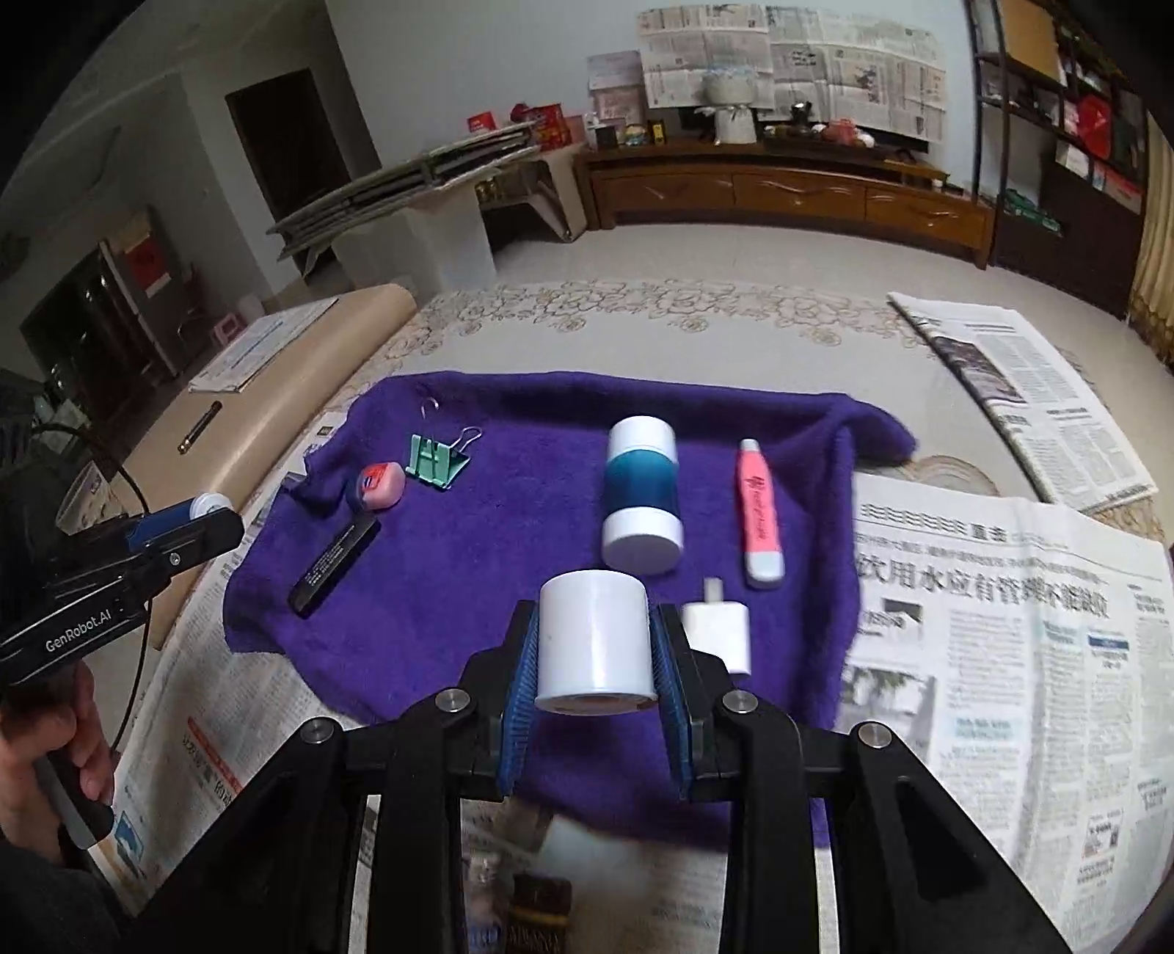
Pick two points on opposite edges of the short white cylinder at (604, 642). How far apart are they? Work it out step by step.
Actual size ~ 2.6 cm
Edges: (538, 642), (649, 642)
Apparent size = 649 - 538 = 111 px
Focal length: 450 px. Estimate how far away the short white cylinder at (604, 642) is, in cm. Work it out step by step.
Distance from the camera = focal length * actual size / apparent size = 450 * 2.6 / 111 = 10.5 cm
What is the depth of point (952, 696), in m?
0.141
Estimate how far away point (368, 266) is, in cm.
136.5
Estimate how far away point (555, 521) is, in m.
0.242
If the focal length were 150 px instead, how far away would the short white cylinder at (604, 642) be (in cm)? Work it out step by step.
Distance from the camera = focal length * actual size / apparent size = 150 * 2.6 / 111 = 3.5 cm
